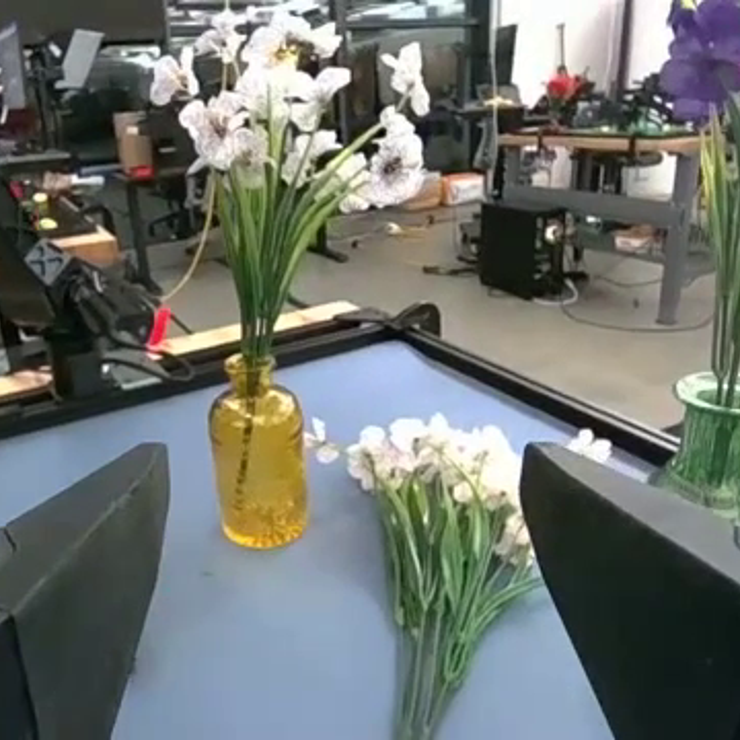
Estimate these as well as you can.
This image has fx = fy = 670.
(1) Tell me the sideways offset of the green vase at pixel 710,473 relative to the end effector.
Solution: Right by 19.6 cm
(2) Determine if the end effector, advanced 40 cm along its pointing direction, would still be short of the green vase at pixel 710,473. Yes or no?
Solution: No
